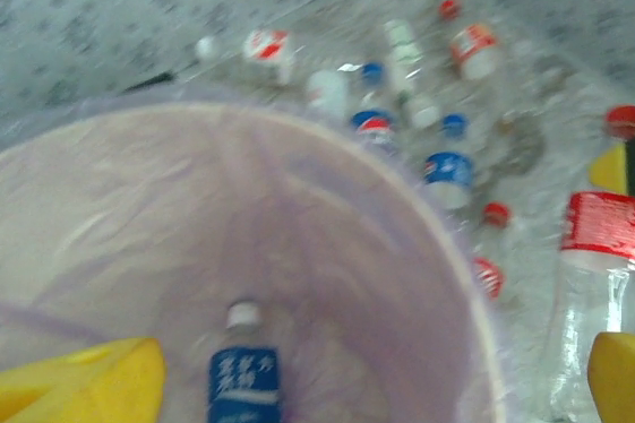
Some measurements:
in terms of distance from the camera, is the blue-capped bottle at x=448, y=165 farther or closer than the red label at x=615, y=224?
farther

To bring the red label to the blue-capped bottle, should the robot move it toward the left or the right side of the image?
left

